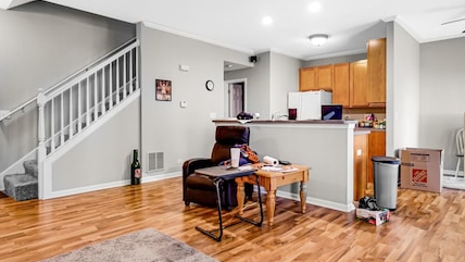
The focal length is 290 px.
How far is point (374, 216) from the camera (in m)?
3.141
